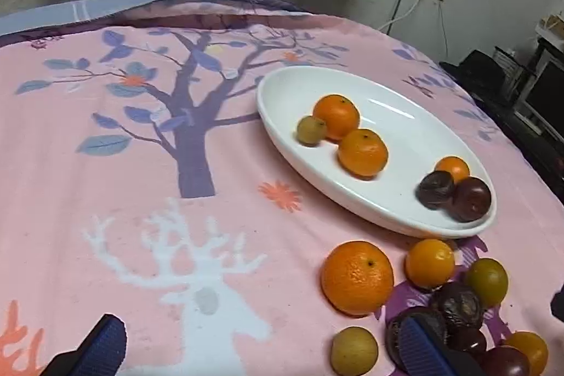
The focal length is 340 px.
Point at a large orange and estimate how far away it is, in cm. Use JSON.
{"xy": [355, 273], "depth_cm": 18.0}
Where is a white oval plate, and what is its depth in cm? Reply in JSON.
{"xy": [417, 140], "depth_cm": 36.8}
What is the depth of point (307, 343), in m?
0.18
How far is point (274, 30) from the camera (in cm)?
52.3
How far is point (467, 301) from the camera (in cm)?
19.6
